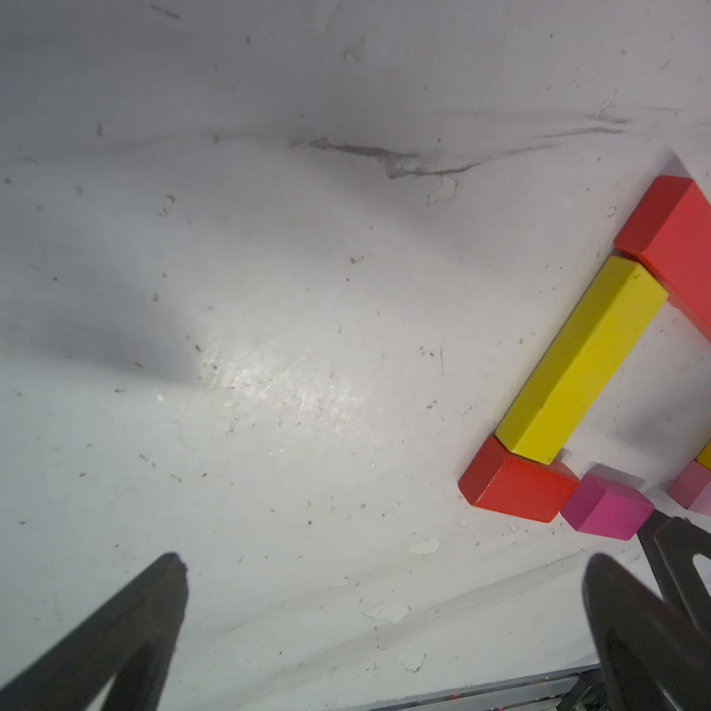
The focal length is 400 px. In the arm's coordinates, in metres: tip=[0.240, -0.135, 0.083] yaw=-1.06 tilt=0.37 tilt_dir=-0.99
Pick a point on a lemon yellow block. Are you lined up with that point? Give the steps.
Lemon yellow block: pixel (621, 302)
Going straight down, the gripper lands at: (325, 418)
Error right in the picture ≈ 0.120 m
Error up in the picture ≈ 0.032 m
Picture right, in the arm's axes = (cos(yaw), sin(yaw)) = (cos(-1.06), sin(-1.06)) = (0.489, -0.872)
Picture up, in the arm's axes = (-sin(yaw), cos(yaw)) = (0.872, 0.489)
Move = error right × picture right + error up × picture up = 0.120 × (0.489, -0.872) + 0.032 × (0.872, 0.489) = (0.087, -0.089) m
New position = tip + move = (0.240, -0.135) + (0.087, -0.089) = (0.327, -0.224) m
Distance to move = √(0.087² + (-0.089)²) = 0.124 m
Lined up (within 0.02 m)? 0.124 ≥ 0.02, so no
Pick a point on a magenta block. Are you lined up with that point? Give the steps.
Magenta block: pixel (609, 509)
Going straight down, the gripper lands at: (325, 418)
Error right in the picture ≈ 0.156 m
Error up in the picture ≈ -0.091 m
Picture right, in the arm's axes = (cos(yaw), sin(yaw)) = (cos(-1.06), sin(-1.06)) = (0.489, -0.872)
Picture up, in the arm's axes = (-sin(yaw), cos(yaw)) = (0.872, 0.489)
Move = error right × picture right + error up × picture up = 0.156 × (0.489, -0.872) + (-0.091) × (0.872, 0.489) = (-0.003, -0.181) m
New position = tip + move = (0.240, -0.135) + (-0.003, -0.181) = (0.237, -0.316) m
Distance to move = √((-0.003)² + (-0.181)²) = 0.181 m
Lined up (within 0.02 m)? 0.181 ≥ 0.02, so no
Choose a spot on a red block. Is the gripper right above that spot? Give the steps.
Red block: pixel (673, 235)
Going straight down, the gripper lands at: (325, 418)
Error right in the picture ≈ 0.137 m
Error up in the picture ≈ 0.057 m
Picture right, in the arm's axes = (cos(yaw), sin(yaw)) = (cos(-1.06), sin(-1.06)) = (0.489, -0.872)
Picture up, in the arm's axes = (-sin(yaw), cos(yaw)) = (0.872, 0.489)
Move = error right × picture right + error up × picture up = 0.137 × (0.489, -0.872) + 0.057 × (0.872, 0.489) = (0.117, -0.092) m
New position = tip + move = (0.240, -0.135) + (0.117, -0.092) = (0.357, -0.227) m
Distance to move = √(0.117² + (-0.092)²) = 0.149 m
Lined up (within 0.02 m)? 0.149 ≥ 0.02, so no
